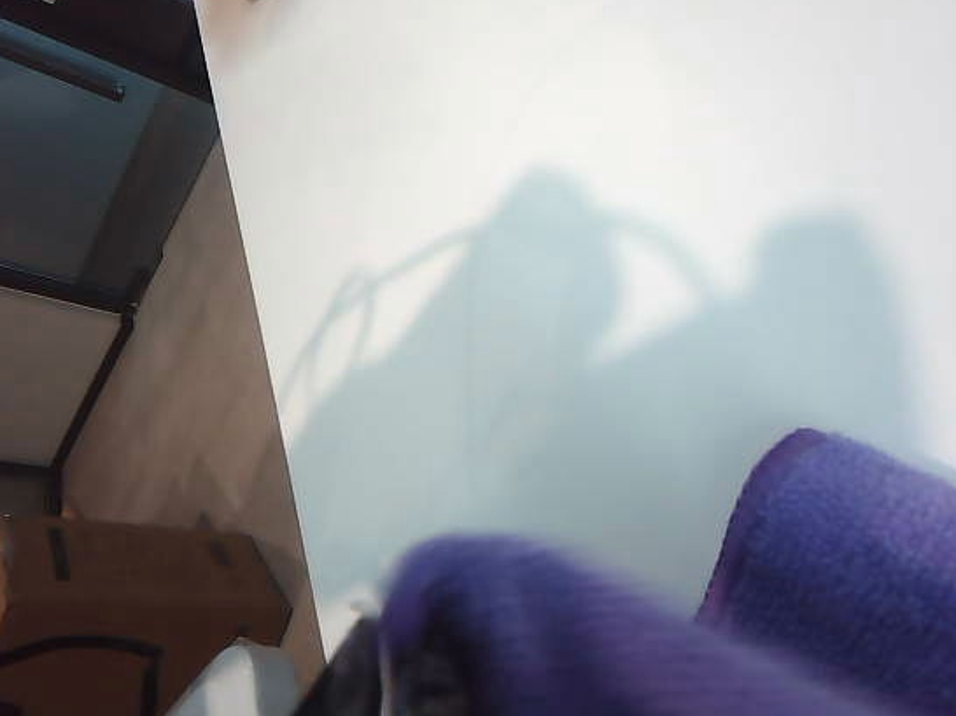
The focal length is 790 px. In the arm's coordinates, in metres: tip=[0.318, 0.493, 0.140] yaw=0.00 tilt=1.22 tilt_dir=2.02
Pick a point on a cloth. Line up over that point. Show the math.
Cloth: pixel (865, 568)
Going straight down, the gripper lands at: (816, 661)
Gap right in the image ~ 0.022 m
Gap up in the image ~ 0.013 m
Image right, in the arm's axes = (cos(yaw), sin(yaw)) = (cos(0.00), sin(0.00)) = (1.000, 0.000)
Image up, in the arm's axes = (-sin(yaw), cos(yaw)) = (0.000, 1.000)
Move = gap right * image right + gap up * image up = 0.022 * (1.000, 0.000) + 0.013 * (0.000, 1.000) = (0.022, 0.013) m
Target = tip + move = (0.318, 0.493) + (0.022, 0.013) = (0.340, 0.506) m
Length of the move = sqrt(0.022**2 + 0.013**2) = 0.026 m
Lined up before the move (within 0.02 m)? 0.026 >= 0.02, so no
